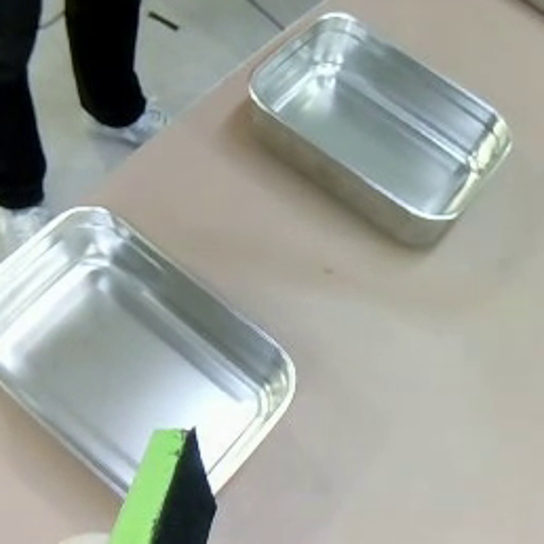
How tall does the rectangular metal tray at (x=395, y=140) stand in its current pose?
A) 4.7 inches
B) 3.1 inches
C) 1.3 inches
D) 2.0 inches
D

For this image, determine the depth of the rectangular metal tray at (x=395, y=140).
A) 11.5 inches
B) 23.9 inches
B

